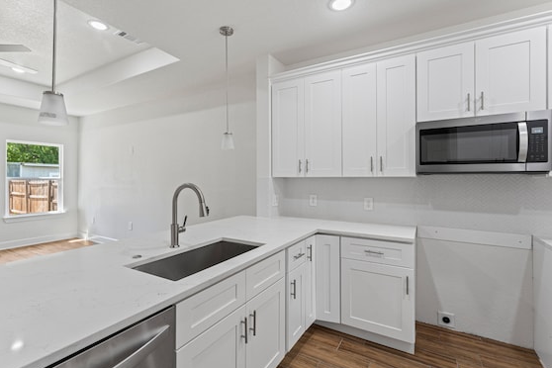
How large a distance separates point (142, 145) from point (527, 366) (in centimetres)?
526

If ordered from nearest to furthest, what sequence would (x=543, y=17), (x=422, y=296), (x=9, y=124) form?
(x=543, y=17) < (x=422, y=296) < (x=9, y=124)

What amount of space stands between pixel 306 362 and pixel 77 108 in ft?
18.8

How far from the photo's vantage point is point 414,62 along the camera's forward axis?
7.23 ft

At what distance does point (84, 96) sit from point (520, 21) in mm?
5357

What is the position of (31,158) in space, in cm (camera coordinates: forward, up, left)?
(508, 50, 486)

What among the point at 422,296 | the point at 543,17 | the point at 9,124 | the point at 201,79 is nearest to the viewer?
the point at 543,17

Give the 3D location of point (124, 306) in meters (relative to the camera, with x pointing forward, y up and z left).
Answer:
(0.90, -0.42, 0.52)

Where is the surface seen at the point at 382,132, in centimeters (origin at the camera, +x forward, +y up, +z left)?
(235, 46, -92)

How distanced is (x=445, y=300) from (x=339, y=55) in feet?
8.34

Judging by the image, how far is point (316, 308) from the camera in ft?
7.59

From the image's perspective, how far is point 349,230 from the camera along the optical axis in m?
2.30

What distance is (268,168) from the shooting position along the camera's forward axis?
2887 mm

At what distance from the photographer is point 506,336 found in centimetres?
221

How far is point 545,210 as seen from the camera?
2082 millimetres

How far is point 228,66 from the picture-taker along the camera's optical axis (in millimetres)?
3194

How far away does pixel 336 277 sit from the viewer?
2.25 m

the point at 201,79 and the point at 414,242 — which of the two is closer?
the point at 414,242

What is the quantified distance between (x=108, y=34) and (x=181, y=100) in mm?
1362

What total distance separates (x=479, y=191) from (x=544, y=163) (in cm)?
51

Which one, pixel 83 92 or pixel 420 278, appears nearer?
pixel 420 278

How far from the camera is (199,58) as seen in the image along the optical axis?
2.95 m
